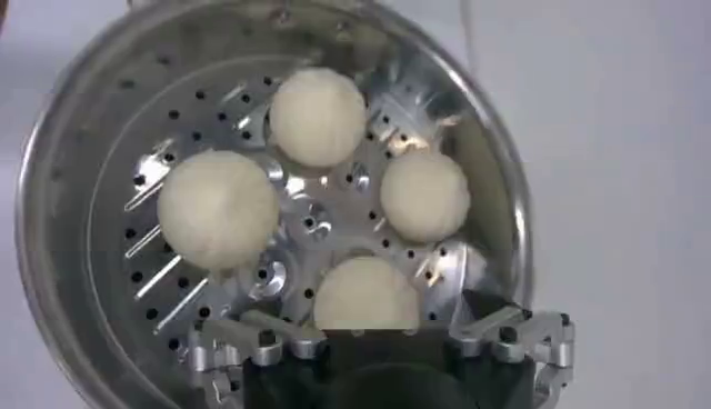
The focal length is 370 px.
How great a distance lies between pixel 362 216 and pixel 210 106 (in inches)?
5.65

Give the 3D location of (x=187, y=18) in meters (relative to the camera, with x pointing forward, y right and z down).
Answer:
(0.222, -0.105, -0.118)

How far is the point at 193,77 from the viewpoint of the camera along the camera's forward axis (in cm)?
27.5

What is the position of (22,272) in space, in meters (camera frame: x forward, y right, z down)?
(0.152, -0.140, 0.025)

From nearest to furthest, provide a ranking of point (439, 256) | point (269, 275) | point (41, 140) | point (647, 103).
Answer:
point (41, 140) → point (269, 275) → point (439, 256) → point (647, 103)

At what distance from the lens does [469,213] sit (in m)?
0.29

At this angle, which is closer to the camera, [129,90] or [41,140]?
[41,140]

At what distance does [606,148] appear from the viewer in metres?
0.42

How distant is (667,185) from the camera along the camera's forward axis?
1.305 ft

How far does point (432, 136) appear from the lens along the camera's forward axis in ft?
1.05

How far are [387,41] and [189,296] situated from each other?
0.23 metres

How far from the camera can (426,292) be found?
29.5 cm

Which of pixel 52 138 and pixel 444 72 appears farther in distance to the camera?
pixel 444 72

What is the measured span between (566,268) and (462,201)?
0.22 metres

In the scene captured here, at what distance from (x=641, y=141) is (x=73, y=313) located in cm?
53.1

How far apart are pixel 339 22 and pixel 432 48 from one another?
7.3cm

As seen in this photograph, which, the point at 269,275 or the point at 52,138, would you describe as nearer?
the point at 52,138

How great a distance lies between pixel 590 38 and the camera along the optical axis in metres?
0.44

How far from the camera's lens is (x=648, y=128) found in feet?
1.36

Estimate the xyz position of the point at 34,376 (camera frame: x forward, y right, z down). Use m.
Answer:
(0.311, -0.277, 0.140)

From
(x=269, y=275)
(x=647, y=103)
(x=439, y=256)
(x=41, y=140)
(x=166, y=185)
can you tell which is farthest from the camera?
(x=647, y=103)

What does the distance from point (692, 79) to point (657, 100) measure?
0.05m

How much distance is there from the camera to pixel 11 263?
0.33 metres
